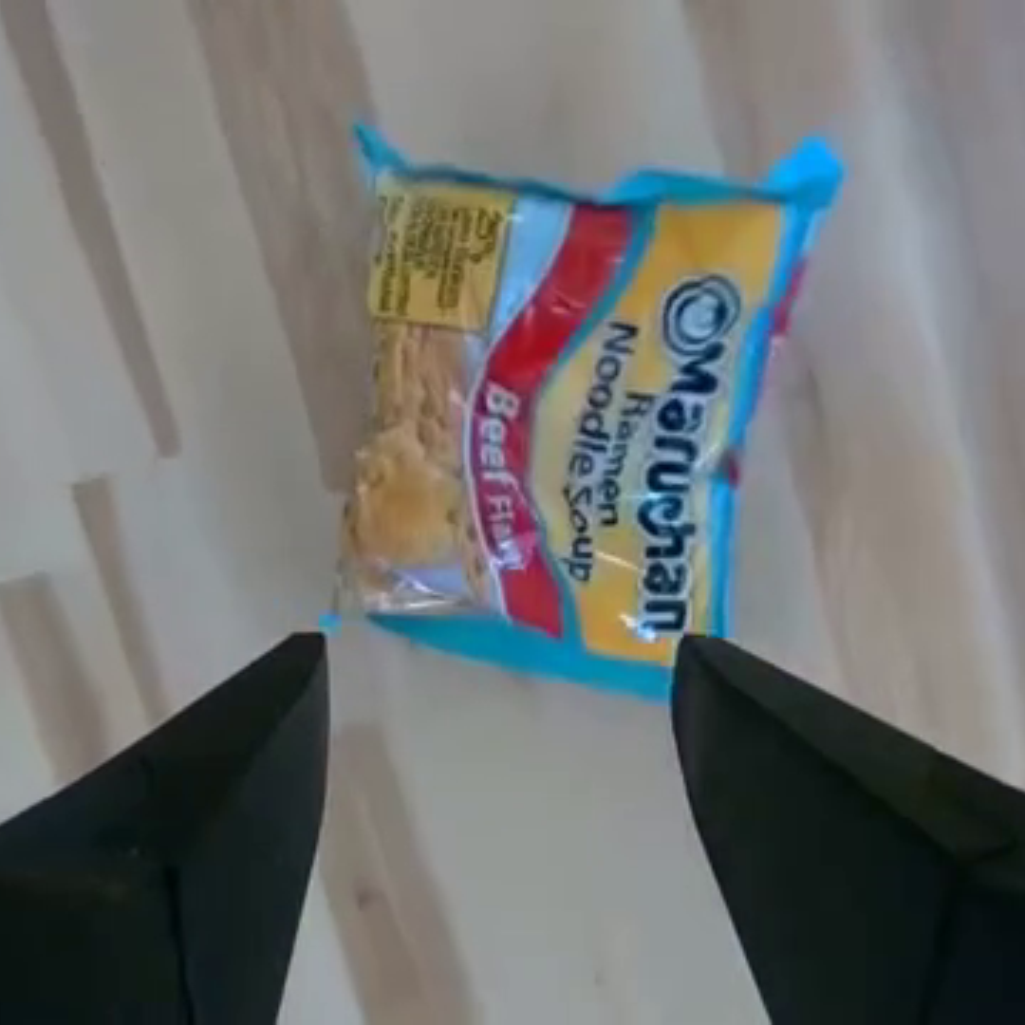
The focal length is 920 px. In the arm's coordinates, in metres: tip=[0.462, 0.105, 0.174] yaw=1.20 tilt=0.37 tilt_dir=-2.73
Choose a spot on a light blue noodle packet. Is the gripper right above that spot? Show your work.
Light blue noodle packet: at (582, 528)
Where the gripper would land: (600, 542)
Error right in the image ≈ -0.005 m
Error up in the image ≈ 0.004 m
Image right, in the arm's axes = (cos(yaw), sin(yaw)) = (cos(1.20), sin(1.20)) = (0.362, 0.932)
Image up, in the arm's axes = (-sin(yaw), cos(yaw)) = (-0.932, 0.362)
Move = error right * image right + error up * image up = -0.005 * (0.362, 0.932) + 0.004 * (-0.932, 0.362) = (-0.006, -0.003) m
Goal = tip + move = (0.462, 0.105) + (-0.006, -0.003) = (0.456, 0.102) m
Distance to move = sqrt((-0.006)^2 + (-0.003)^2) = 0.007 m
Lined up (within 0.02 m)? 0.007 < 0.02, so yes
